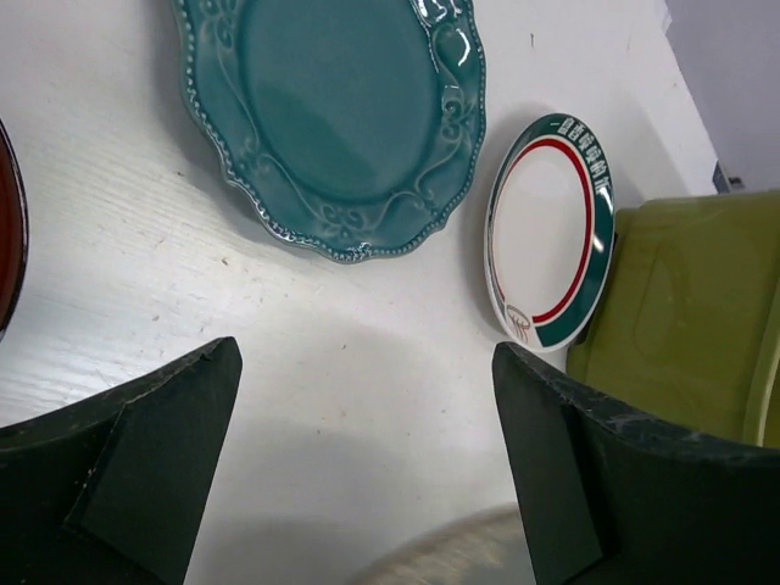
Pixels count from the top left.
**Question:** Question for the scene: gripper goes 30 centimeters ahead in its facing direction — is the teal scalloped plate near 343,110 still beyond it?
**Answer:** no

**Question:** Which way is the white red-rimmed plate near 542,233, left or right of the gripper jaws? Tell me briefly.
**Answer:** From the hand's current position, the white red-rimmed plate near 542,233 is to the right.

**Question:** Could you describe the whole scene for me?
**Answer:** A gripper with two dark fingers looks down at a scuffed white surface. A glossy teal plate with a decorative edge lies near the top, and a smaller patterned plate leans against an olive-green object on the right. Parts of a dark reddish-brown item and a pale, blurry rounded item show at the left and bottom edges.

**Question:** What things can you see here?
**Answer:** I can see a teal plate, a small white plate with a red and green rim, an olive-green object, parts of other round items at the edges, and two dark gripper fingers.

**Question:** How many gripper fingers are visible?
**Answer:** Two gripper fingers are visible.

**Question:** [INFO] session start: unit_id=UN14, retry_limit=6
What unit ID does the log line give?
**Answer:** UN14

